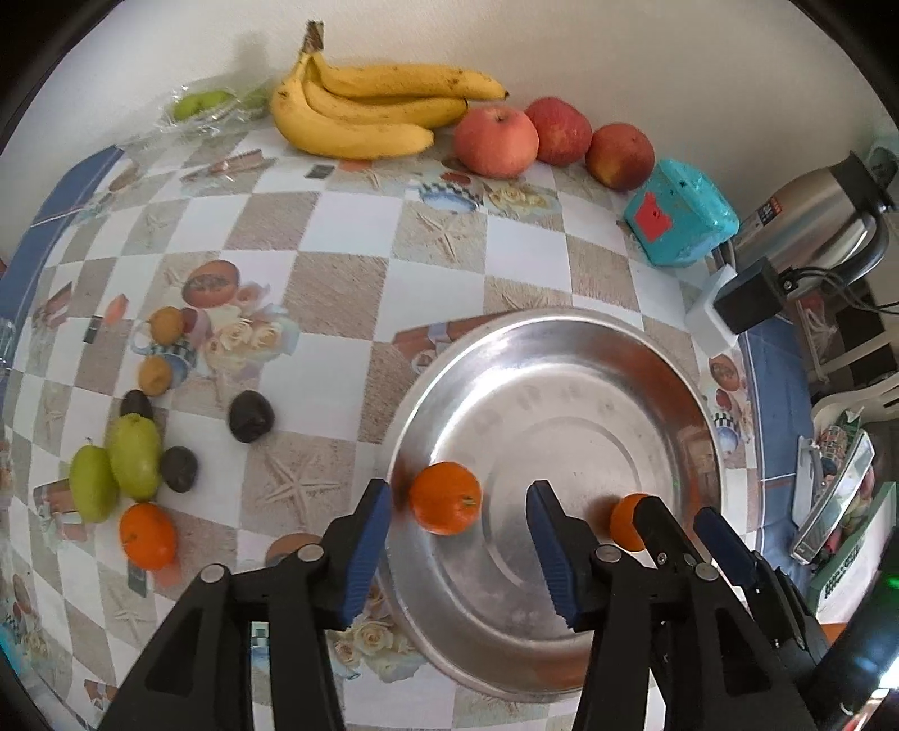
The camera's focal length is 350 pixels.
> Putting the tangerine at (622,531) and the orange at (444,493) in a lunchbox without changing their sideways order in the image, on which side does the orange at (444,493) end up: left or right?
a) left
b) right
a)
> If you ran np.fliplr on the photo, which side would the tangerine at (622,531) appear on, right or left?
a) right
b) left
b)
